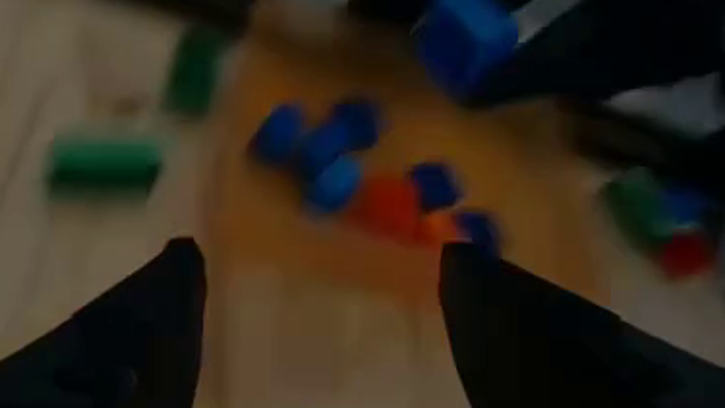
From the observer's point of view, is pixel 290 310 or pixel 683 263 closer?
pixel 290 310

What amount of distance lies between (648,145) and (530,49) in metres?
0.47

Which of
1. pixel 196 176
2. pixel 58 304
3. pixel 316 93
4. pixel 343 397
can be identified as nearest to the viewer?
pixel 58 304

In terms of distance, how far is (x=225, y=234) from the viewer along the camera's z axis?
1.259 feet

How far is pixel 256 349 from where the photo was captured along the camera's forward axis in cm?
35.4

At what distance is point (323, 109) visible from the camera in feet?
1.60

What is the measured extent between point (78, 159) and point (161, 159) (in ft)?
0.15

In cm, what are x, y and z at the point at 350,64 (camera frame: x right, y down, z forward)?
(-1.0, -11.1, 49.7)

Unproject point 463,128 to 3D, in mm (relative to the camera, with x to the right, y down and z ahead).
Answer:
(83, -64, 543)

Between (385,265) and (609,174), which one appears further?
(609,174)

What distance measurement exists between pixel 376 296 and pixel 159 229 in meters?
0.15

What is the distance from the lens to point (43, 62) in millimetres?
385

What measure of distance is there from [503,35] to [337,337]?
0.22 metres

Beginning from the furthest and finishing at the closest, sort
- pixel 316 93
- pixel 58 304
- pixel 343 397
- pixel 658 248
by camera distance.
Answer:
1. pixel 658 248
2. pixel 316 93
3. pixel 343 397
4. pixel 58 304

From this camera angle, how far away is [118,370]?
0.06 metres

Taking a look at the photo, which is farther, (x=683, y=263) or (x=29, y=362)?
(x=683, y=263)

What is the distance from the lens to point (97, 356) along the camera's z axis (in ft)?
0.20

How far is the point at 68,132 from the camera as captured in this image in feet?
1.21

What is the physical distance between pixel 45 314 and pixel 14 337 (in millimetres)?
19

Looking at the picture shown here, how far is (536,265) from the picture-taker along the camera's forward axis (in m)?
0.48

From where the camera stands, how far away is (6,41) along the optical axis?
379 mm

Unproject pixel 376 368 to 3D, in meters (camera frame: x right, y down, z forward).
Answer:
(0.007, 0.098, 0.386)

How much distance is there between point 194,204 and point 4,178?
0.367ft
